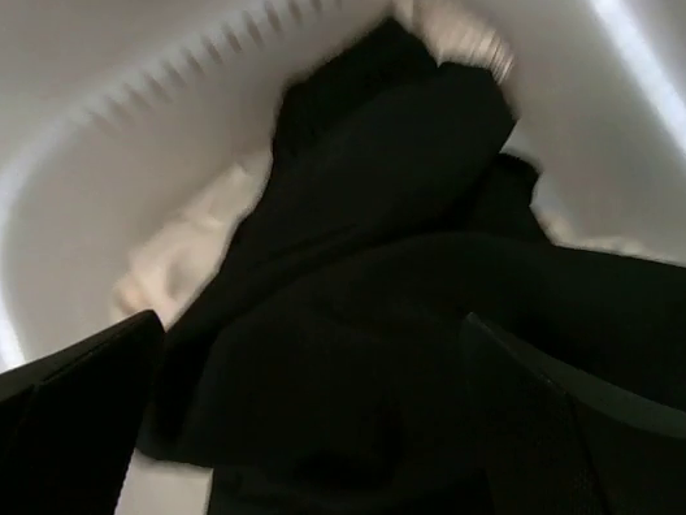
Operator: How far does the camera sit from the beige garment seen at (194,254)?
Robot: Somewhere near 318 mm.
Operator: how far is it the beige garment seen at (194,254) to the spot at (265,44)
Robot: My estimate is 132 mm.
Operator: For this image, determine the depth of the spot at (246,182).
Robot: Roughly 321 mm from the viewpoint.
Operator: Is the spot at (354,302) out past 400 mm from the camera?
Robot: No
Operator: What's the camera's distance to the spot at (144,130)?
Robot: Roughly 279 mm from the viewpoint.
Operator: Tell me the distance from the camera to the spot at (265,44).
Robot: The spot at (265,44) sits about 262 mm away.
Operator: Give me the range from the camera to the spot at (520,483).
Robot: I'd say 107 mm.
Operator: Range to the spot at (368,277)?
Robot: 176 mm or so.
